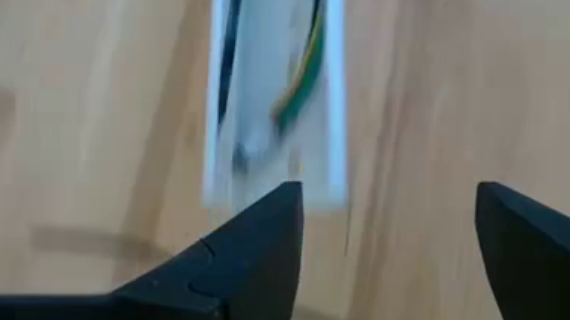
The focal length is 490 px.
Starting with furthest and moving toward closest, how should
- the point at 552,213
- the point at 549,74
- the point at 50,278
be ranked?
the point at 50,278 > the point at 549,74 > the point at 552,213

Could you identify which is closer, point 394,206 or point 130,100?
point 394,206

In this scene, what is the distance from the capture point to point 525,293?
80 millimetres

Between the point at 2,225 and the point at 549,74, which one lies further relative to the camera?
the point at 2,225

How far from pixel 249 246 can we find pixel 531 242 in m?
0.04

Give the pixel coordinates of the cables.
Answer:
(305, 77)

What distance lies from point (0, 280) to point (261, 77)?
5.98 inches

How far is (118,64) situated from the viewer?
25.3 centimetres

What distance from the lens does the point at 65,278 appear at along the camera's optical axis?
23.6cm

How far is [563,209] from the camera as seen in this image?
0.20m

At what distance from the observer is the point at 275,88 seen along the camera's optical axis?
0.24 m

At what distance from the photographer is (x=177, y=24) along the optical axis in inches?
9.93

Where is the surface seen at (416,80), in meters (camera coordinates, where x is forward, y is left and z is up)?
(0.226, -0.063, 0.038)

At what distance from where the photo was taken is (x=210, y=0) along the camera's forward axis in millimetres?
252

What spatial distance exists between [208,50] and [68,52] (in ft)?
0.24

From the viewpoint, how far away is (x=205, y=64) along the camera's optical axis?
246mm

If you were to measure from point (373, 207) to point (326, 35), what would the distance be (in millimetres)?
87

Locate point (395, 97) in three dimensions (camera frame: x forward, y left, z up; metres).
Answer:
(0.226, -0.053, 0.030)
